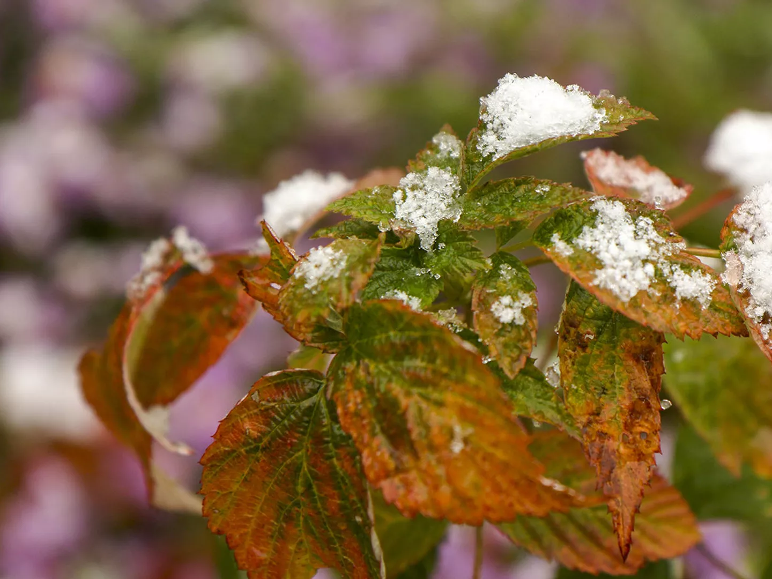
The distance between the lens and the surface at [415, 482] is 15.9cm.
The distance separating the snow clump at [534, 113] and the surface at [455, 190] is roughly 2.3cm.
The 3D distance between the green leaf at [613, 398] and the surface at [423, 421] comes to 3.7cm.
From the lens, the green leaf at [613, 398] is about 17.2cm away.
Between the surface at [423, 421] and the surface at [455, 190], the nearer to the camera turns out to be the surface at [423, 421].
